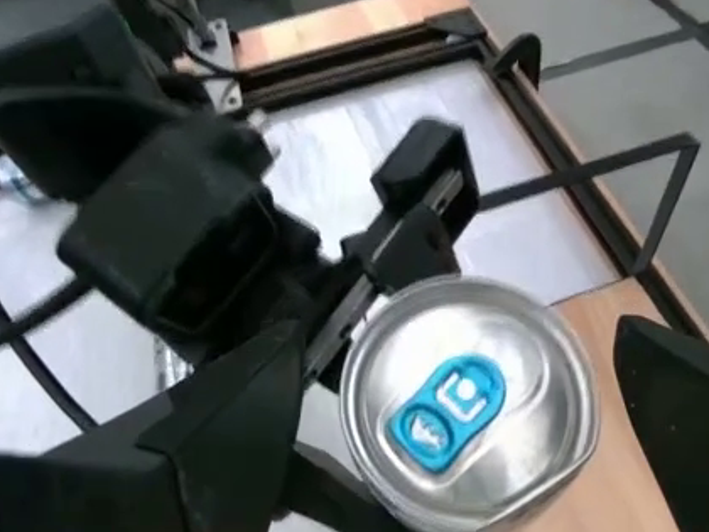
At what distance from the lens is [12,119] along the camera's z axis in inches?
7.03

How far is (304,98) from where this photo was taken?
0.654m

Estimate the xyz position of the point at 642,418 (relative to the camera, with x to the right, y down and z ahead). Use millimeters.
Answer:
(51, 27, 92)

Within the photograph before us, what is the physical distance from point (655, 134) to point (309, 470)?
183.1 centimetres

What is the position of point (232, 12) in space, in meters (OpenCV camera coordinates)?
(-0.454, -0.951, 2.085)

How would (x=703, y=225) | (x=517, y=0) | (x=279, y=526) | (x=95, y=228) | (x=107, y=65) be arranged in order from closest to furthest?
1. (x=95, y=228)
2. (x=107, y=65)
3. (x=279, y=526)
4. (x=703, y=225)
5. (x=517, y=0)

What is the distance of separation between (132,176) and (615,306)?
33.6 cm

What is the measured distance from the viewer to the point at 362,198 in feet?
1.804

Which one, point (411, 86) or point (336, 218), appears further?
point (411, 86)

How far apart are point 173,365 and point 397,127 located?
1.137ft

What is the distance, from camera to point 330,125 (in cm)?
62.5

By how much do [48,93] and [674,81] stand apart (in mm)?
2084

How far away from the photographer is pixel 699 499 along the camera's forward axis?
0.077 metres

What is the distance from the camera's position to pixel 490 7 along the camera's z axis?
2221 mm

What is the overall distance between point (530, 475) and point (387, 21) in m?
0.708

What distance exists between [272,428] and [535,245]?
1.403ft

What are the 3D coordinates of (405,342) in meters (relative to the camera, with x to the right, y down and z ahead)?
(0.012, 0.018, 0.128)

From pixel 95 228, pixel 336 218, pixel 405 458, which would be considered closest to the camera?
pixel 405 458

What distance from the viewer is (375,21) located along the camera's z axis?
72.3 cm

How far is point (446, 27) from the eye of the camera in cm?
66.1

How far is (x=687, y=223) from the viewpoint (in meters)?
1.425

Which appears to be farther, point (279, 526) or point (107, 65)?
point (279, 526)

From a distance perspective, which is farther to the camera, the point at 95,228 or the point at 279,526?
the point at 279,526
